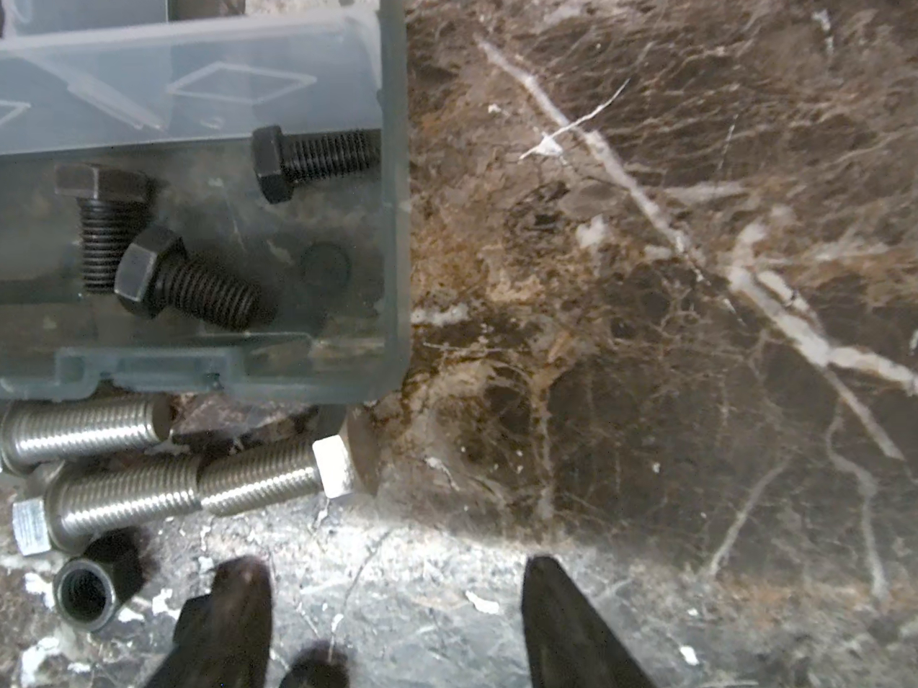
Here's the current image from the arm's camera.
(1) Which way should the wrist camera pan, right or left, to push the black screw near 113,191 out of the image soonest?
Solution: Right.
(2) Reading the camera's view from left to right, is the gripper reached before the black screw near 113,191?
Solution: No.
